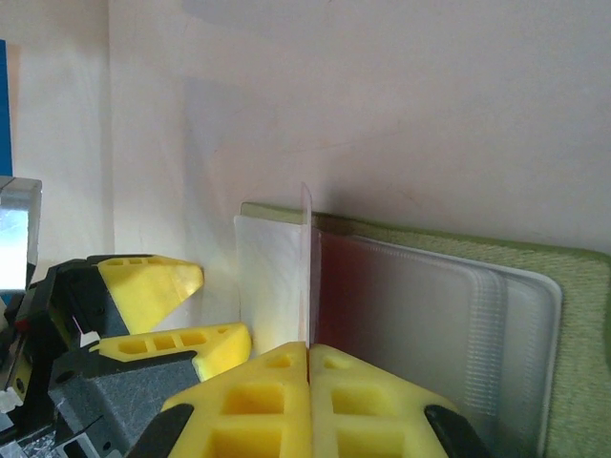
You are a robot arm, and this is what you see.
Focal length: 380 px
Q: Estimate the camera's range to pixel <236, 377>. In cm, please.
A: approx. 7.4cm
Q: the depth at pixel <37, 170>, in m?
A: approx. 0.560m
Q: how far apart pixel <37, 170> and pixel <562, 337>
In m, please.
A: approx. 0.673m
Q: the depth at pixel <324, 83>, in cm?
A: approx. 13.6cm
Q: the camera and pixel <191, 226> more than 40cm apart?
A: no
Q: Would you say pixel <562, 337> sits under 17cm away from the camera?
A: yes
